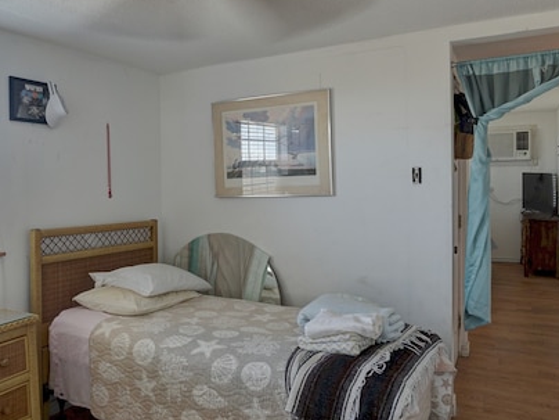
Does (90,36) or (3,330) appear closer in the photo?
(3,330)

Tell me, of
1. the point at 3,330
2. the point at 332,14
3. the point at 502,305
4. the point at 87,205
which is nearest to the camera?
the point at 3,330

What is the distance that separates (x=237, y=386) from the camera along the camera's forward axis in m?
2.09

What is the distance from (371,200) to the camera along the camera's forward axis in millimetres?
3102

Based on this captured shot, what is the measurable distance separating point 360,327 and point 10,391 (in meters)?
1.65

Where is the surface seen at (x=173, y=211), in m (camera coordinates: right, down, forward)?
(-0.90, 0.01, 3.77)

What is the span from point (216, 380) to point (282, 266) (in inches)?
53.4

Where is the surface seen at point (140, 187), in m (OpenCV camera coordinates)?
(-1.12, -0.18, 3.57)

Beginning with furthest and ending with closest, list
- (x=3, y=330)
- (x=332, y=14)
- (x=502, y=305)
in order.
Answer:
(x=502, y=305)
(x=332, y=14)
(x=3, y=330)

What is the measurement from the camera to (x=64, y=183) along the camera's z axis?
9.59 ft

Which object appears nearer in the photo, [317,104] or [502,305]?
[317,104]

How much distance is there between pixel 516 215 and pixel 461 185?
4615mm

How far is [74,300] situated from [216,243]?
1.14 meters

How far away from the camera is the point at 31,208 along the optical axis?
271 cm

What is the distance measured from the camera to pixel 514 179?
25.2 feet

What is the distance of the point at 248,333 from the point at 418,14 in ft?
6.54

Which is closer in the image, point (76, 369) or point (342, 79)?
point (76, 369)

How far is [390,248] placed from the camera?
3.07 metres

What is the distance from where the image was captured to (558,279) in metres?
6.60

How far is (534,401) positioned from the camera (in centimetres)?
313

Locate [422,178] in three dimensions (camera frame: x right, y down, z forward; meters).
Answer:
(0.90, -0.20, 2.95)

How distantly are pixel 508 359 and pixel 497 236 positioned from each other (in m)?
4.42

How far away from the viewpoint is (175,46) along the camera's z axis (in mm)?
2955
